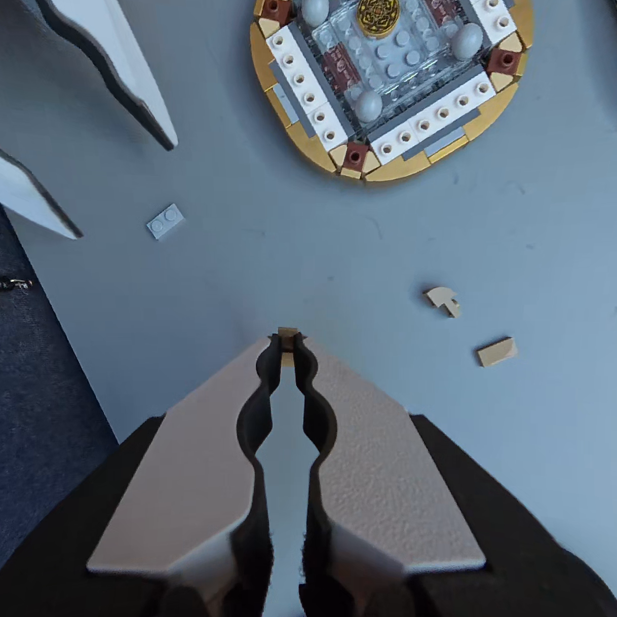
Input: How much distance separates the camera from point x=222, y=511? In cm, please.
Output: 7 centimeters.
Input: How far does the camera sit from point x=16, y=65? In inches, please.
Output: 8 inches.
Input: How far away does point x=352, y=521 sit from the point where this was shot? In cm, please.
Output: 7 centimeters.
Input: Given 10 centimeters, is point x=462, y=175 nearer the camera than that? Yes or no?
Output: No.
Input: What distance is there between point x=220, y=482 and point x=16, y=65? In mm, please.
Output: 220 millimeters.
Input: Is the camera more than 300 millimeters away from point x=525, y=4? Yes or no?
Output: No.
